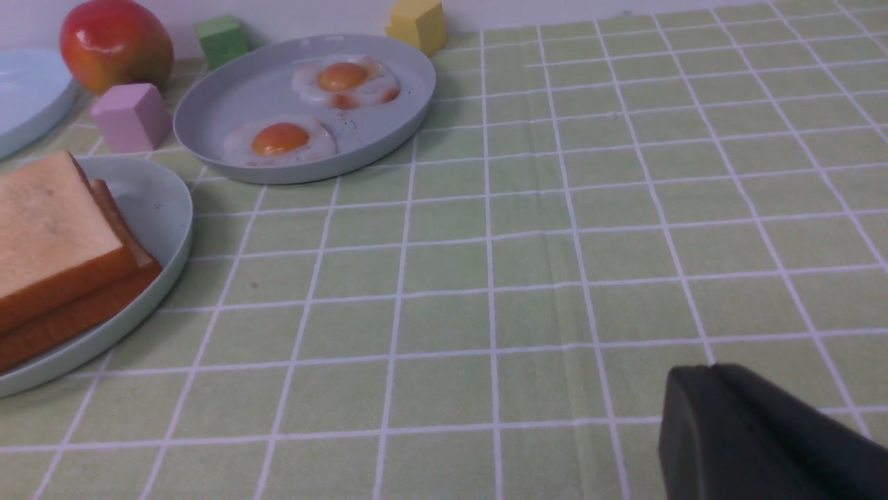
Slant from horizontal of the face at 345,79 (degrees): 8
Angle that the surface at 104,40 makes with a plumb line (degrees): 35
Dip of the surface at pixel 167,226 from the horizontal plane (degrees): 14
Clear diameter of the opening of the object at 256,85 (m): 0.18
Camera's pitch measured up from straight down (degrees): 47
